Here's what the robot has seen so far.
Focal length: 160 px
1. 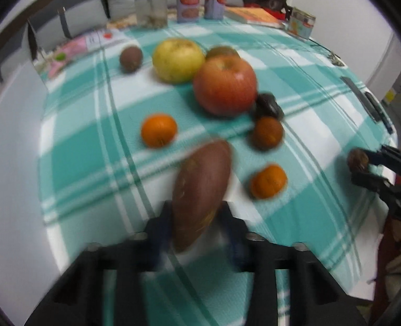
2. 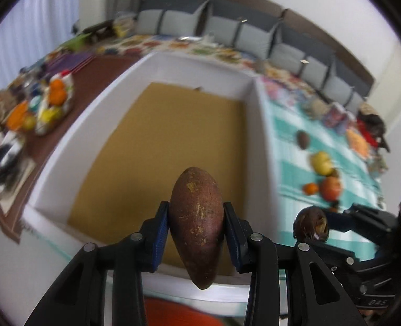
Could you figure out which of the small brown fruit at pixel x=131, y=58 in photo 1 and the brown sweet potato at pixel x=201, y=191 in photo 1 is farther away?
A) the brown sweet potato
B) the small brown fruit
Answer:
B
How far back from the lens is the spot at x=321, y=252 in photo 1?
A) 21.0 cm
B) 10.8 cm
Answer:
B
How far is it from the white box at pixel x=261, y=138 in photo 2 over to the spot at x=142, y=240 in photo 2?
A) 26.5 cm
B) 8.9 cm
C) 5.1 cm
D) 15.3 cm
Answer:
A
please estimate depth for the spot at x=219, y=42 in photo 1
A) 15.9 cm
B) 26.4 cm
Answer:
B
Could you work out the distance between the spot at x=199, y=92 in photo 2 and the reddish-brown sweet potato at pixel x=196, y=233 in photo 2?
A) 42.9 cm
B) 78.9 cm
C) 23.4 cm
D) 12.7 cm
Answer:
A
